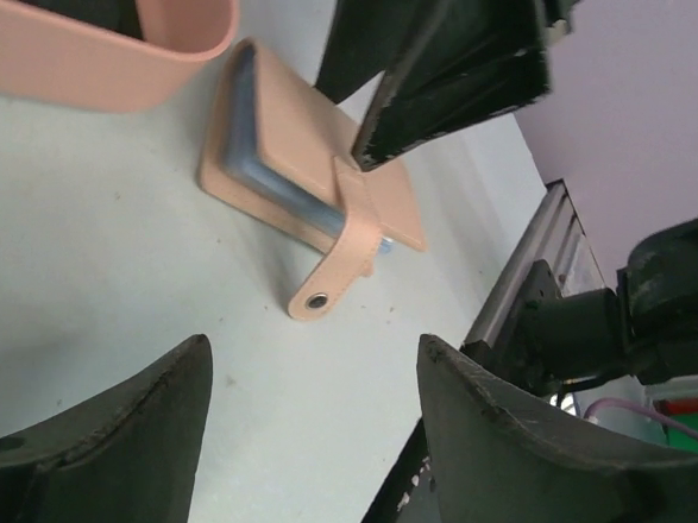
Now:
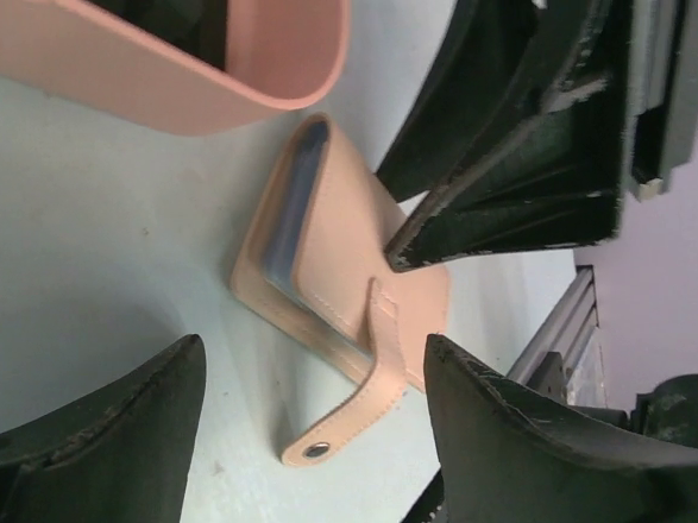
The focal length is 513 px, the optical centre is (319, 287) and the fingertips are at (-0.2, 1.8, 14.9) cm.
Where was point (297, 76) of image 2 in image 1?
[209, 31]
